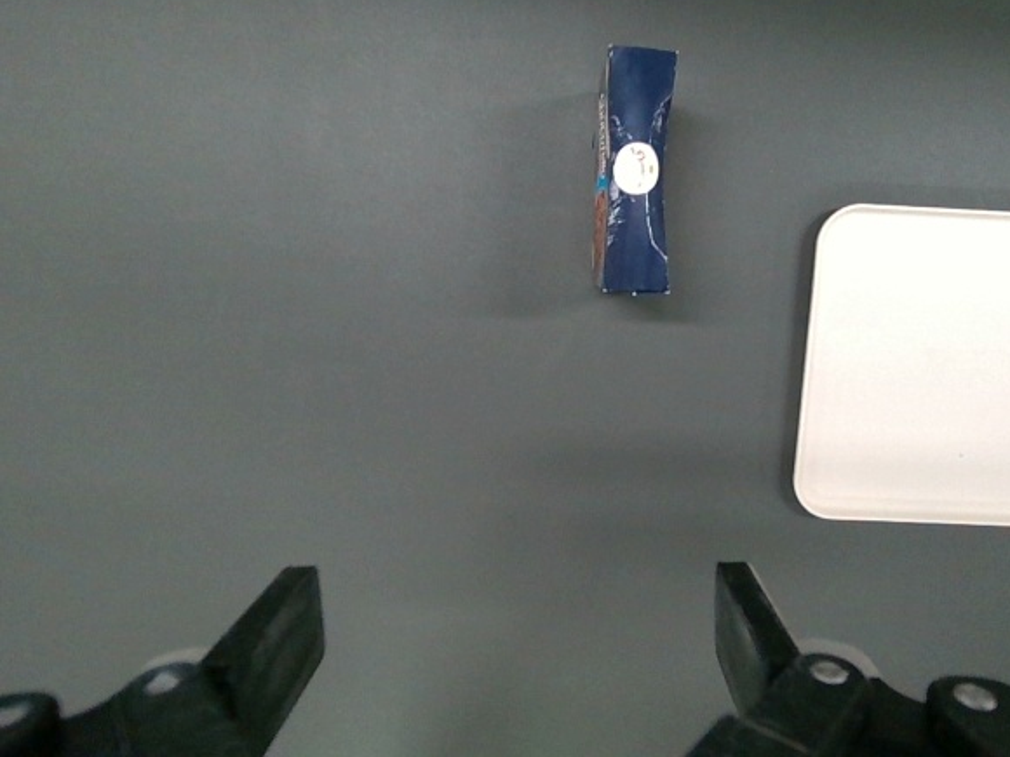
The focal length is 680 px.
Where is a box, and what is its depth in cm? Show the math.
Position in the image: (636, 86)
Edges: (629, 293), (638, 48)
Size in pixels = √((638 - 629)² + (293 - 48)²) = 245 px
Actual size ≈ 16.0 cm
Depth = focal length × actual size / size in pixels = 680 × 16.0 / 245 = 44.4 cm
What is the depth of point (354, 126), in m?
0.527
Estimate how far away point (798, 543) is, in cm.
59.4
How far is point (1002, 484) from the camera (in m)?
0.577
